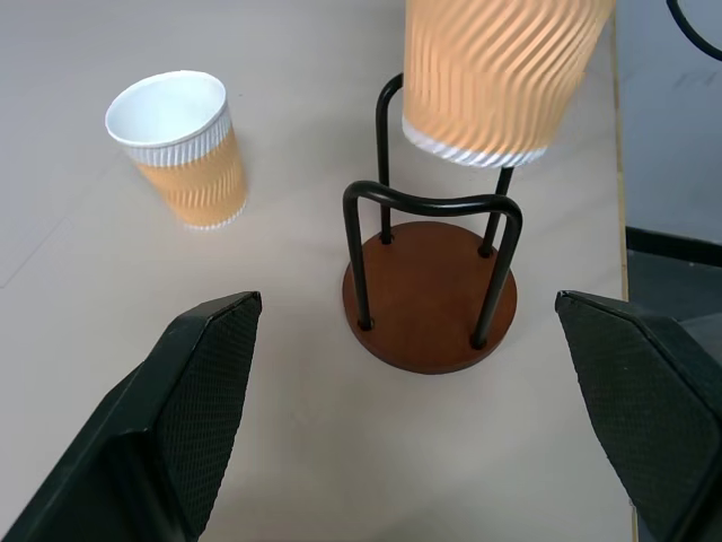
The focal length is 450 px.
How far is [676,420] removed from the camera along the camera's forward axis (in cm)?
6.5

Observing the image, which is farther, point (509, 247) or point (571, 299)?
point (509, 247)

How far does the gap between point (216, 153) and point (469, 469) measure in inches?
8.91

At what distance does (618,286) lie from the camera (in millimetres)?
269

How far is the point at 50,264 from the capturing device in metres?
0.315

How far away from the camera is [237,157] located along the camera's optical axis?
0.959 feet

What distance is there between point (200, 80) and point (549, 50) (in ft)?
0.750

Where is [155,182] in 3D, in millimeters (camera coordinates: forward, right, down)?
(280, -130, -57)

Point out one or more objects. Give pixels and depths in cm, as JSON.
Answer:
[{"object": "held cup", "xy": [496, 79], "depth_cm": 14.3}]

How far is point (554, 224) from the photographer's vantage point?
0.299 meters

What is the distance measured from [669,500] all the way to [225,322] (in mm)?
78

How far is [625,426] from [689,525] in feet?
0.055

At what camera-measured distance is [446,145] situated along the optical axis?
0.552 ft

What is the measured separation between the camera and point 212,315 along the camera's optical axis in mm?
80

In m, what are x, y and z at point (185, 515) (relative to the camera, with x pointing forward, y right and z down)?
(0.065, -0.026, 0.036)

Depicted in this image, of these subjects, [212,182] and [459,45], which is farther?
[212,182]

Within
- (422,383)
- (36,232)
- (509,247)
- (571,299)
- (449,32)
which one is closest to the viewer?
(571,299)

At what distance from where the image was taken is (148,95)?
28.5cm
